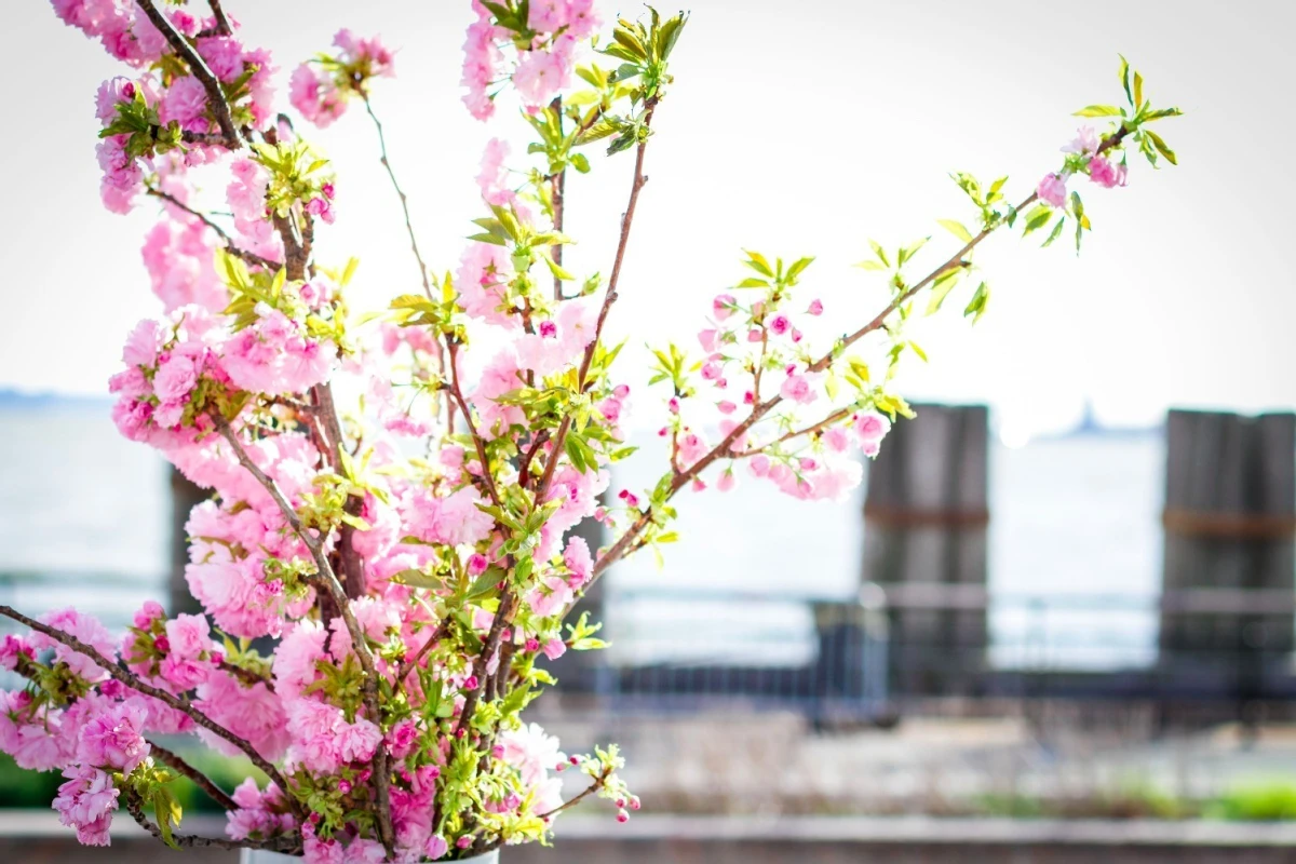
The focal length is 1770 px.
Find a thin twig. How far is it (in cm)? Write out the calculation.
Location: (605, 299)
Edge pixels: (543, 498), (656, 102)
Apparent span = sqrt((656 - 543)**2 + (498 - 102)**2) = 412 px
Physical span ~ 23.6 cm
Distance from the camera = focal length * physical span / apparent span = 1770 * 23.6 / 412 = 101.4 cm
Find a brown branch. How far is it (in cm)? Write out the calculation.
Location: (345, 611)
Edge pixels: (216, 414), (391, 845)
Apparent span = sqrt((391 - 216)**2 + (845 - 414)**2) = 465 px
Physical span ~ 26.8 cm
Distance from the camera = focal length * physical span / apparent span = 1770 * 26.8 / 465 = 102.0 cm
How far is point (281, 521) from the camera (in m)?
1.051
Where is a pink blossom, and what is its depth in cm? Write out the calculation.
Location: (86, 804)
Edge pixels: (80, 766), (93, 845)
Apparent span = sqrt((93 - 80)**2 + (845 - 766)**2) = 80 px
Physical span ~ 4.4 cm
Distance from the camera = focal length * physical span / apparent span = 1770 * 4.4 / 80 = 97.4 cm
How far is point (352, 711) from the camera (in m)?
1.032
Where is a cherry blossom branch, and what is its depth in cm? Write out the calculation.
Location: (777, 400)
Edge pixels: (566, 609), (1122, 127)
Apparent span = sqrt((1122 - 566)**2 + (609 - 127)**2) = 736 px
Physical span ~ 45.1 cm
Distance from the camera = focal length * physical span / apparent span = 1770 * 45.1 / 736 = 108.5 cm
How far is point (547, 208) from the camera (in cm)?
104.3
